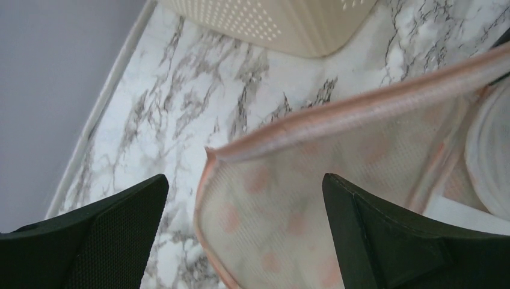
The straight-line distance between the gripper tips and the peach laundry bag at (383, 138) is 6 inches.
